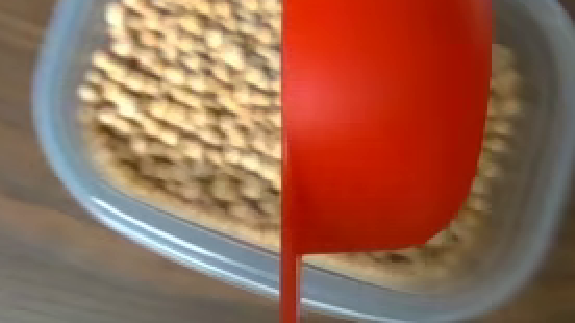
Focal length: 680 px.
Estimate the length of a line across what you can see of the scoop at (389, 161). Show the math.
Physical size ≈ 2.8 cm
Edge pixels: (283, 160), (475, 163)
Apparent size = sqrt((475 - 283)^2 + (163 - 160)^2) = 192 px
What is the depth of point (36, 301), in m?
0.26
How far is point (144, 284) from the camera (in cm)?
26.4
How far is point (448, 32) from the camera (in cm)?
9.0
